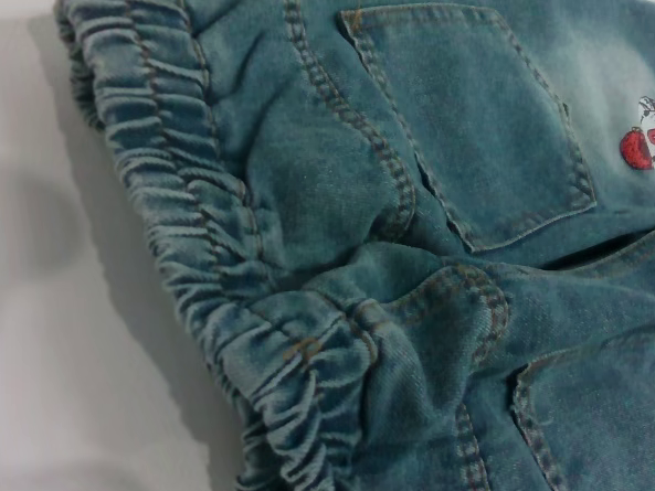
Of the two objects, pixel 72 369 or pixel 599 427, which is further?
pixel 599 427

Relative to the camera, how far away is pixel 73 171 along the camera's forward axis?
20.5 centimetres

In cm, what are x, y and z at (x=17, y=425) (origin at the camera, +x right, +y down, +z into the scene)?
(-7.9, 4.6, 17.3)

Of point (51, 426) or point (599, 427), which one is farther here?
point (599, 427)

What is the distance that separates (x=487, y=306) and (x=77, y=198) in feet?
0.42

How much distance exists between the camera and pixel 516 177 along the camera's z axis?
296mm

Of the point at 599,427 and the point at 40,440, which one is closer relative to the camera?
the point at 40,440

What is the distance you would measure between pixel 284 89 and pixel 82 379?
0.11 m

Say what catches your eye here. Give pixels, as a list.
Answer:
- ruffled band (204, 257)

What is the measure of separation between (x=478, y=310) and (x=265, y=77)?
105mm

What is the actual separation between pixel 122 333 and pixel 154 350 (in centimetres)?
1.0

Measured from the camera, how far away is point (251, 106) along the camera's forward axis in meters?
0.22

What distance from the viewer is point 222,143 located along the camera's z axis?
0.22m

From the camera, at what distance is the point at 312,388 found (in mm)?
180

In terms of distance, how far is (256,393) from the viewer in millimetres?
177

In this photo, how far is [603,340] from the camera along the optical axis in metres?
0.24

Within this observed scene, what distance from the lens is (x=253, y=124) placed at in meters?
0.22

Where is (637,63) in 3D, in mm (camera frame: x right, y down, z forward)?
(179, -106, 394)
